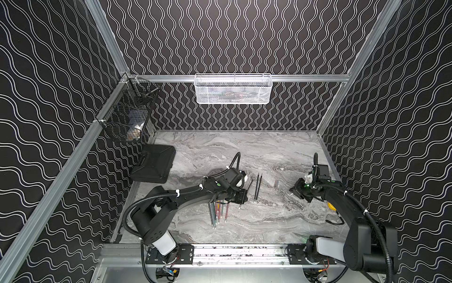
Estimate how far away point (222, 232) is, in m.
0.820
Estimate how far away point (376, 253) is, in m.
0.425
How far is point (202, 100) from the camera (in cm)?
91.9
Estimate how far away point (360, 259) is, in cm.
41.7
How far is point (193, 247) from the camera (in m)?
0.779
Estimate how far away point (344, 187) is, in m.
0.612
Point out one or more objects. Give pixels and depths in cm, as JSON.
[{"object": "black plastic case", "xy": [156, 160], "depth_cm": 100.5}]
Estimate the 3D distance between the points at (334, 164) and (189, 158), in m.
0.914
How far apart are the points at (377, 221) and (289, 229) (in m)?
0.438
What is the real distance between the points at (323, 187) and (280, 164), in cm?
43.0
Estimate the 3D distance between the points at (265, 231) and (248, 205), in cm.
14.5
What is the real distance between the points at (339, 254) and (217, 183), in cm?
43.4
